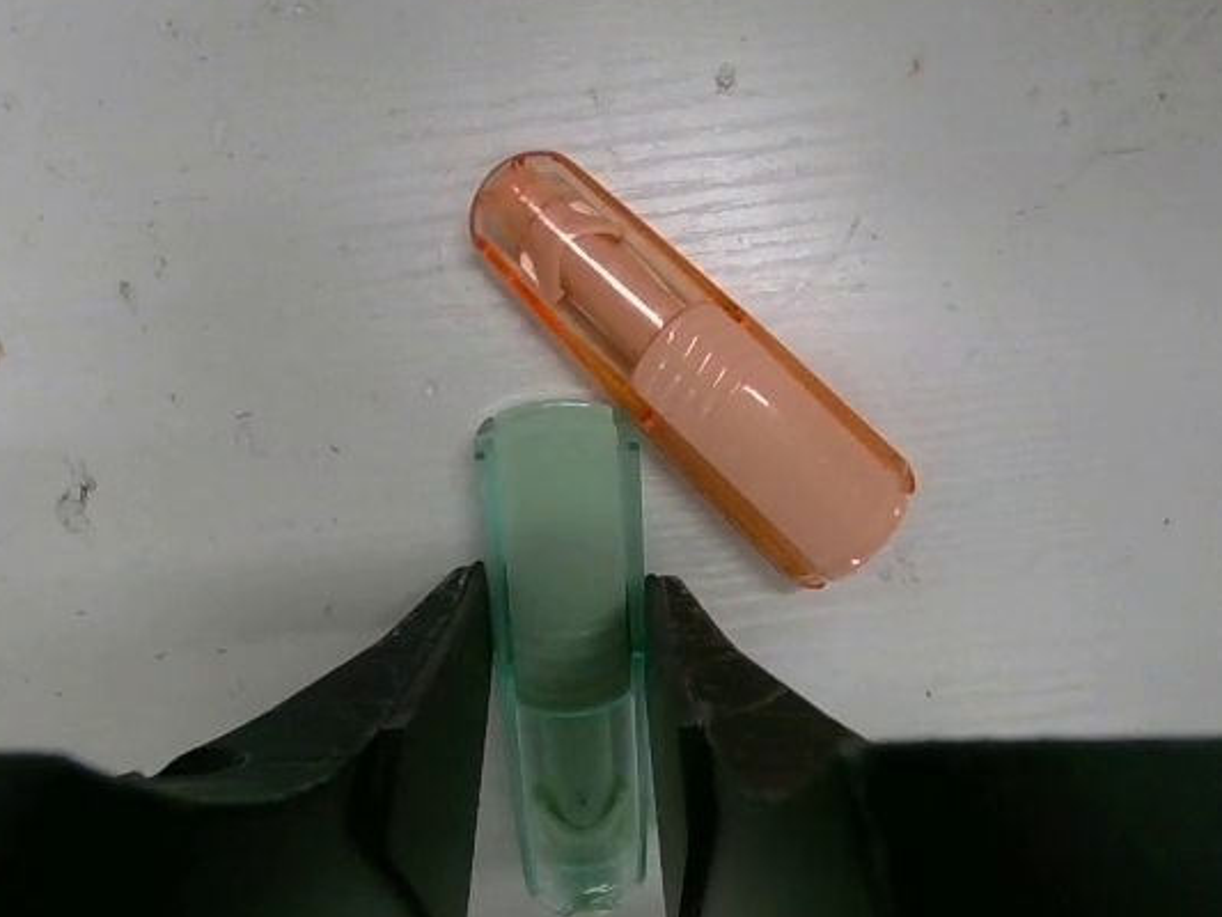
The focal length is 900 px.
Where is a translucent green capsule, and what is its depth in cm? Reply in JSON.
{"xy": [560, 505], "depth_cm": 13.9}
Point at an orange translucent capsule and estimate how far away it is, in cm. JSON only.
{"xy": [686, 390], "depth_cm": 14.0}
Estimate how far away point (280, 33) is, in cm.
14.3
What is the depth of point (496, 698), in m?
0.150
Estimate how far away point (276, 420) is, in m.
0.148
